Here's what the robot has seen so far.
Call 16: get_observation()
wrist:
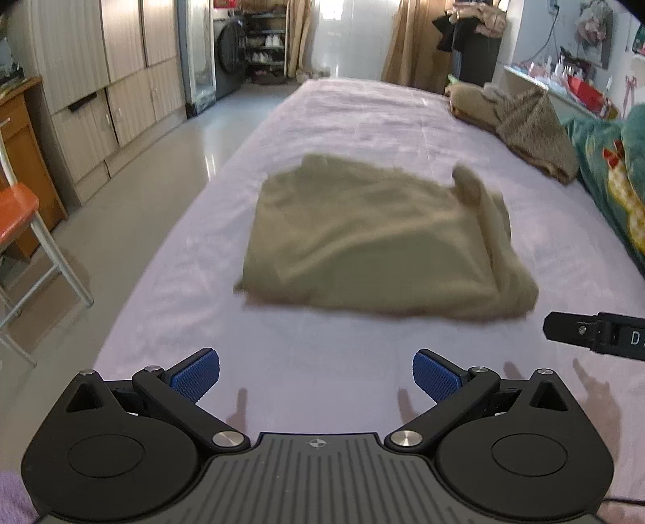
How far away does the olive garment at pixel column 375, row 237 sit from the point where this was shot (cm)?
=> approx. 25.5 centimeters
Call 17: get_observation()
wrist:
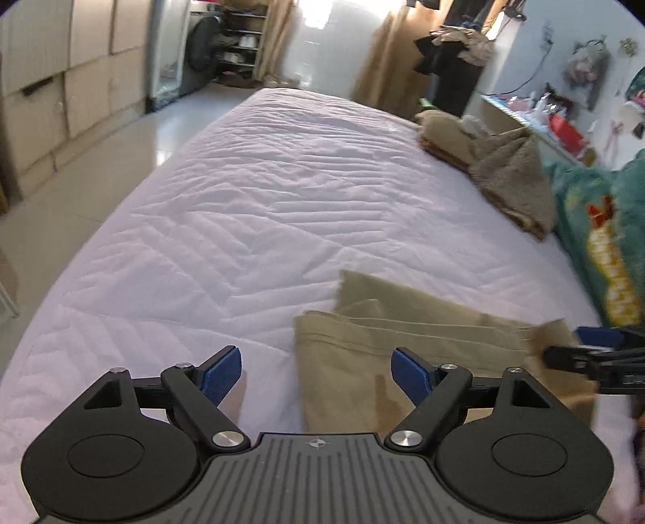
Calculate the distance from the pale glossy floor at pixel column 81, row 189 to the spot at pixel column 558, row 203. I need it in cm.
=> approx. 170.7 centimeters
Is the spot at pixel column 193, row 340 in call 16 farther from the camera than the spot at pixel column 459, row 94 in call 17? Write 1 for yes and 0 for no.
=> 0
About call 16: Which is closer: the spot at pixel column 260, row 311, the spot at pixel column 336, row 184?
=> the spot at pixel column 260, row 311
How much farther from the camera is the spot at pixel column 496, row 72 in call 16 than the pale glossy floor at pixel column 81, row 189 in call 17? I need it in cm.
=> 43.2 centimeters
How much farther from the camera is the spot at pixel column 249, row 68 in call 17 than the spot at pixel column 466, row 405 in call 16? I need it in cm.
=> 233.6 centimeters
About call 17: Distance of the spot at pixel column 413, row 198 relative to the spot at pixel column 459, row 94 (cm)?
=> approx. 186.0 centimeters
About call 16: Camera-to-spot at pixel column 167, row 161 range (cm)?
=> approx. 142.8 centimeters
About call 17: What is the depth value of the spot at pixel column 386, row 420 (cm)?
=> approx. 17.1 centimeters
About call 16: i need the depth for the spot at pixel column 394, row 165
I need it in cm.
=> approx. 41.7 centimeters
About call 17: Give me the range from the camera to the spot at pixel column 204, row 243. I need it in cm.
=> approx. 25.8 centimeters
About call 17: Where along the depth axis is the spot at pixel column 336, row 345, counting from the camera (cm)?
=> approx. 20.1 centimeters
